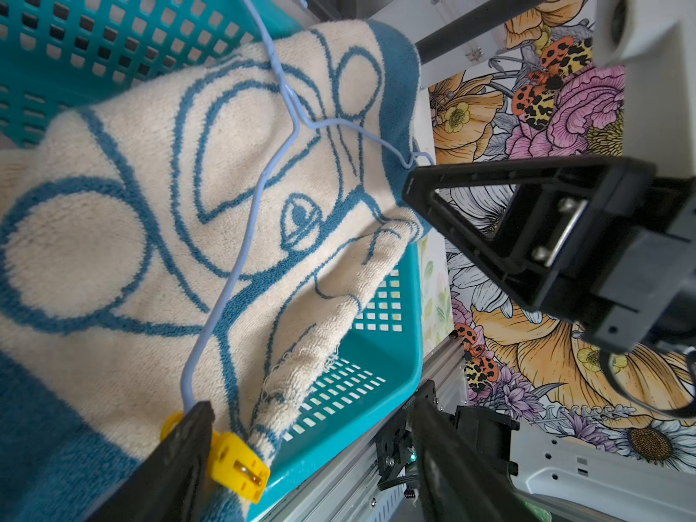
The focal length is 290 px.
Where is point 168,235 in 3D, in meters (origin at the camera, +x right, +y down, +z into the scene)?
(-0.076, -0.010, 0.115)

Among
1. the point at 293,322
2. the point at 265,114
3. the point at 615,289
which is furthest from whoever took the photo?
the point at 293,322

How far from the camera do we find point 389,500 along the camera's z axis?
438 millimetres

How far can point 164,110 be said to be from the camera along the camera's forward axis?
11.0cm

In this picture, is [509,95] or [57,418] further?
[509,95]

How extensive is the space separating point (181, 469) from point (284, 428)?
0.240 ft

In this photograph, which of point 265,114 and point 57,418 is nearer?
point 57,418

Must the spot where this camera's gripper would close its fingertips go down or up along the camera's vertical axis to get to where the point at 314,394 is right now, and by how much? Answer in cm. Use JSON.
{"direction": "down", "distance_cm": 5.1}

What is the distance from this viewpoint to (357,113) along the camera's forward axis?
0.224 m

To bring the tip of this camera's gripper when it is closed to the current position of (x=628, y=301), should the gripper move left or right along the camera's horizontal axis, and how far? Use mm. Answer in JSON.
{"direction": "right", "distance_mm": 115}

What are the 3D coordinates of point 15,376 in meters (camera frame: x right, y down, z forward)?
(-0.093, 0.030, 0.072)

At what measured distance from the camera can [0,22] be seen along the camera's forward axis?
124mm

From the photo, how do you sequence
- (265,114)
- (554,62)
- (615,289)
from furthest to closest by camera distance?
(554,62)
(265,114)
(615,289)

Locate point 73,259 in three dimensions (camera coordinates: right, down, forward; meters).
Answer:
(-0.087, -0.001, 0.083)

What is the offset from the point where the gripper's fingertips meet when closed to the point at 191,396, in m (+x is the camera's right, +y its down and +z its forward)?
(-0.058, 0.007, 0.026)

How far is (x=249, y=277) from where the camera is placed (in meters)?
0.156

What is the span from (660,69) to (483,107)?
62.5 cm

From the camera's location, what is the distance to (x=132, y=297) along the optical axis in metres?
0.103

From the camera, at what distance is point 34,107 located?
0.490 ft

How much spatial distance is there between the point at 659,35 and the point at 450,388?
0.647m

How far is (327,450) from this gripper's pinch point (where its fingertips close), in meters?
0.111

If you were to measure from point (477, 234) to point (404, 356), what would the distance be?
175 mm

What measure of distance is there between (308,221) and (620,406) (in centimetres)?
73.0

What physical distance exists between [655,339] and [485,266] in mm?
83

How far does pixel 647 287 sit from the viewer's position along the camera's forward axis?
0.121 metres

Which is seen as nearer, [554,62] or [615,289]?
[615,289]

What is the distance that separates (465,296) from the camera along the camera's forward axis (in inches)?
29.30
